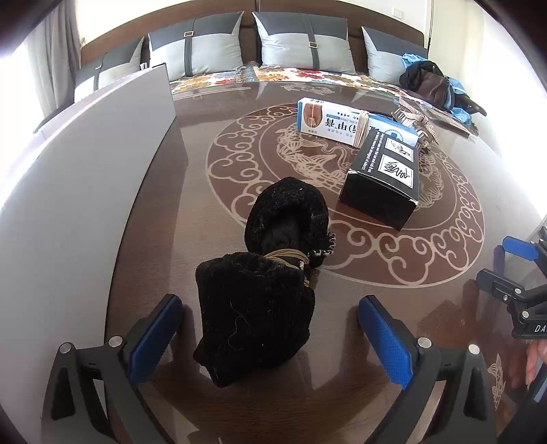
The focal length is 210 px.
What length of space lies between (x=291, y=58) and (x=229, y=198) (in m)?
1.127

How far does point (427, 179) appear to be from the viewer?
0.614ft

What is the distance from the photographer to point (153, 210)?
157 millimetres

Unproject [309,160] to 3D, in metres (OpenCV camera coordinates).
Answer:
(0.041, -0.075, 0.194)

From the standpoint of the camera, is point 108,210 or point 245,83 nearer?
point 108,210

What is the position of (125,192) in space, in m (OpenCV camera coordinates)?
(-0.122, -0.039, 0.149)

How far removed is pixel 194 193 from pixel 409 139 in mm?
224

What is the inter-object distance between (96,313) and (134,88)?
0.674 ft

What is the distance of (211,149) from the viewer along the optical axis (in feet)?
0.690

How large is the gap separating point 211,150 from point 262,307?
0.624 feet

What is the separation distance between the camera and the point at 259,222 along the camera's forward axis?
9.7cm

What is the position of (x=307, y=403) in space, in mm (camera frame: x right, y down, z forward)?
(20, 84, 81)

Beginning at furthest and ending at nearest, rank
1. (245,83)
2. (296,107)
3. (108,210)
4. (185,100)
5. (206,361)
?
1. (245,83)
2. (185,100)
3. (296,107)
4. (108,210)
5. (206,361)

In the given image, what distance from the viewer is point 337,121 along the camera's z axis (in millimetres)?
199

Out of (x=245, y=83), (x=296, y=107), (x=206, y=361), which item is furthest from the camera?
(x=245, y=83)

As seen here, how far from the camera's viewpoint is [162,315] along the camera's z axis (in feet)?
0.283

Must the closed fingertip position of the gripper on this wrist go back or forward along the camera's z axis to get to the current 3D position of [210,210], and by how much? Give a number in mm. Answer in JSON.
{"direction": "forward", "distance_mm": 25}

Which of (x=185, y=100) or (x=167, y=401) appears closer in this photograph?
(x=167, y=401)

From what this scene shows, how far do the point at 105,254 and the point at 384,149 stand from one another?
0.774ft

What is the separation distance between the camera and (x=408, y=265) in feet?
0.411

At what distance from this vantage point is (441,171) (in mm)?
201

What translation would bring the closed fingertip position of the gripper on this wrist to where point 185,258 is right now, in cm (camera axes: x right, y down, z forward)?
(-5.4, -2.1, 0.1)

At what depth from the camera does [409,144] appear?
0.568 feet

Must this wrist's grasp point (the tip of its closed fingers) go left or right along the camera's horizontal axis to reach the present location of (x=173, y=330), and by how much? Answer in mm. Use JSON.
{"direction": "left", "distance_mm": 49}

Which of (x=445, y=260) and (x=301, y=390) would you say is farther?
(x=445, y=260)

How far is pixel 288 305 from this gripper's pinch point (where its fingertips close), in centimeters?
5.8
